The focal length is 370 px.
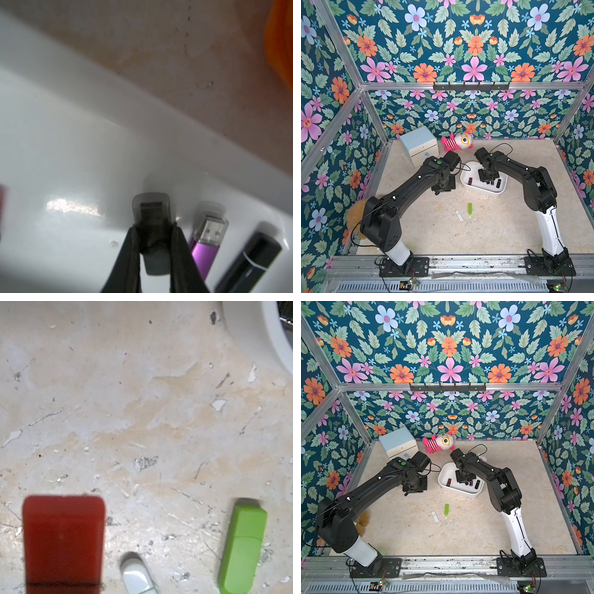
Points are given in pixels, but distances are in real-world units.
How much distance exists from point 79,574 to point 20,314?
160 mm

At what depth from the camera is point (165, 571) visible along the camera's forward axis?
9.83 inches

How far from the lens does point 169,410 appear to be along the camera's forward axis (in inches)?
8.79

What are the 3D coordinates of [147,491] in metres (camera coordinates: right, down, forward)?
(-0.001, 0.025, 0.233)

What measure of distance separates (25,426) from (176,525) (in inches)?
4.38

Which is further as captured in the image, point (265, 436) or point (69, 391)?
point (265, 436)

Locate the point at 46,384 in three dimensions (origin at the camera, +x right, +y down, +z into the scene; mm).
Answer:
(-58, -34, 204)

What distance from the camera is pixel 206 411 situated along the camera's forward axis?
0.229m

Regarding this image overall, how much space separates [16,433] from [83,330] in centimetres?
6.8

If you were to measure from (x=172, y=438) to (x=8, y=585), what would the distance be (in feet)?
0.446

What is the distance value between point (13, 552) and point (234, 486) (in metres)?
0.144

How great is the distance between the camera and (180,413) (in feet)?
0.740

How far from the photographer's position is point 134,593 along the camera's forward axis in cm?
24.0

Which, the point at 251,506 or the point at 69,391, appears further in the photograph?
the point at 251,506

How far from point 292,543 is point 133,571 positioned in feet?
0.345

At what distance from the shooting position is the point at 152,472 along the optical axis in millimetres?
231

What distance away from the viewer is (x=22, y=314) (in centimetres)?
19.1

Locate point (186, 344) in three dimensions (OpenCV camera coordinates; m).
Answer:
(0.020, -0.055, 0.216)

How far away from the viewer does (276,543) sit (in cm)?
26.1

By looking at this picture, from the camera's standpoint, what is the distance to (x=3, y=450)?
0.207 m
